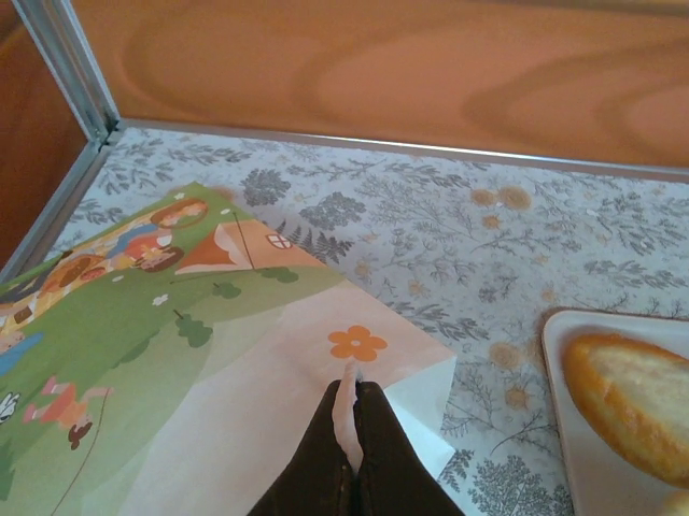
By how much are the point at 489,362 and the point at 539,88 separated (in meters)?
0.346

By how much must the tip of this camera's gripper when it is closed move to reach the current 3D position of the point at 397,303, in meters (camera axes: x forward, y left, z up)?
(0.318, -0.050, -0.013)

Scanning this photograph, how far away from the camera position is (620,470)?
33.0 cm

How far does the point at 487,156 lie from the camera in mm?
558

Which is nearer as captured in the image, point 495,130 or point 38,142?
point 38,142

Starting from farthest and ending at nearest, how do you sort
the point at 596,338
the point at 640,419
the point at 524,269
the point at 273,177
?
the point at 273,177 → the point at 524,269 → the point at 596,338 → the point at 640,419

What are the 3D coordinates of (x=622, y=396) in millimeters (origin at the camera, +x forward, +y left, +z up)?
(320, -213, -107)

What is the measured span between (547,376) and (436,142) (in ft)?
1.117

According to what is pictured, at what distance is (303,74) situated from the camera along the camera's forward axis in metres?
0.520

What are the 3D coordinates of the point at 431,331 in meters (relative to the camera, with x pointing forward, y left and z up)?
(0.398, -0.081, -0.071)

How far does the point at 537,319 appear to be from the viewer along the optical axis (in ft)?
1.346

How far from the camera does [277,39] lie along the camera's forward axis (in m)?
0.488

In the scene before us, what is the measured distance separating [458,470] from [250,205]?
0.337 meters

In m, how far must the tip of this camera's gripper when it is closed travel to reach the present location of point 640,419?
0.319

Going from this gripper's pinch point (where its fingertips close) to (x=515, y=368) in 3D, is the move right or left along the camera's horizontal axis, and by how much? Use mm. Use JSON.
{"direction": "right", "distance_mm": 153}

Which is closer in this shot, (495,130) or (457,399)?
(457,399)

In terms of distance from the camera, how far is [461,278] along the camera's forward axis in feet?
1.426

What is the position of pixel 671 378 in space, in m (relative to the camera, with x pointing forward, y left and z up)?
(0.314, -0.247, -0.092)

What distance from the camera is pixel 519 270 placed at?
445 millimetres

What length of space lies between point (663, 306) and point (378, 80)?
0.404 m

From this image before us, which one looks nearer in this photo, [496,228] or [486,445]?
[486,445]

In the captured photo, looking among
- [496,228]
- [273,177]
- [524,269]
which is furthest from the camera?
[273,177]

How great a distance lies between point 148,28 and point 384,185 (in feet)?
1.095

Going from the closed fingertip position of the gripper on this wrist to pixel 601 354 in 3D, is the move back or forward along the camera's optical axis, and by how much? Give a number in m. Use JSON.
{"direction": "forward", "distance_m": 0.250}

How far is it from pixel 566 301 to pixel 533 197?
0.482ft

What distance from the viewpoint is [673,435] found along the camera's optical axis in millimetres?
301

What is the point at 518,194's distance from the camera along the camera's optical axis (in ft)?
1.680
